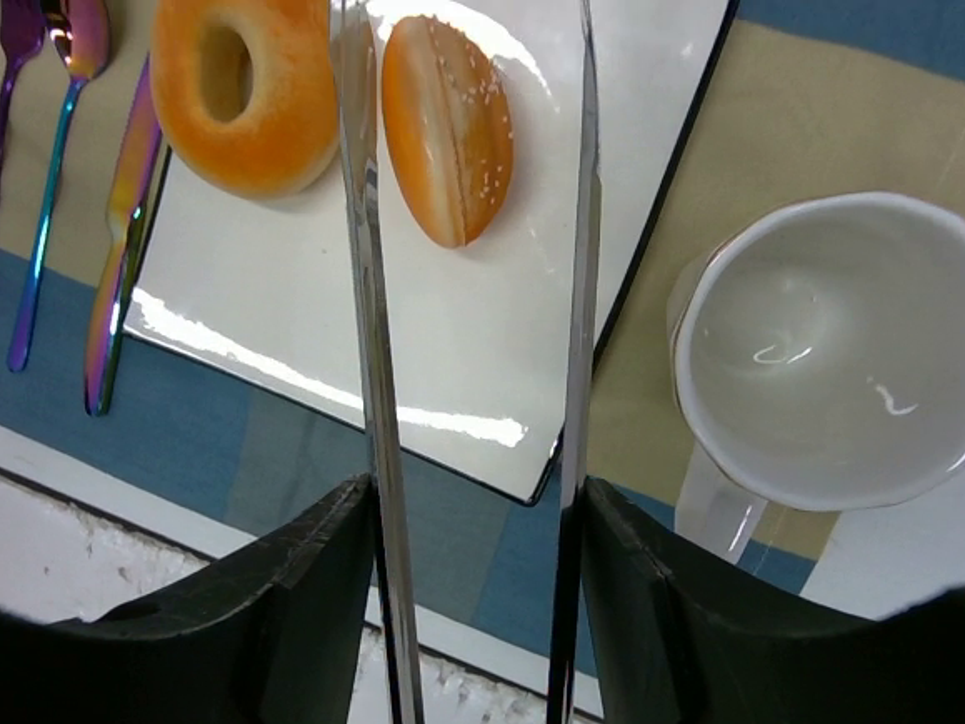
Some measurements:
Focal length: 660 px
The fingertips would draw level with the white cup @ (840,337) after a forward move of 108 millimetres.
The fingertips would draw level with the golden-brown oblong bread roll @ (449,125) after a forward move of 140 millimetres.
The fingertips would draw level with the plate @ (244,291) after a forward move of 156 millimetres.
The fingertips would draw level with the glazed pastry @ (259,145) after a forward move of 161 millimetres.
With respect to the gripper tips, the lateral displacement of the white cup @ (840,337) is 146 millimetres to the right.
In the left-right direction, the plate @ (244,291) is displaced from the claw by 109 millimetres to the left.
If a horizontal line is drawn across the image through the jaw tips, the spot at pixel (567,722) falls below it.
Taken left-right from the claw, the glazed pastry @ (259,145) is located 86 millimetres to the left.
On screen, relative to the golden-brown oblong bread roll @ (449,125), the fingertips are lower.
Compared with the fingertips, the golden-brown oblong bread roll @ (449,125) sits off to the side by 10 millimetres to the left.
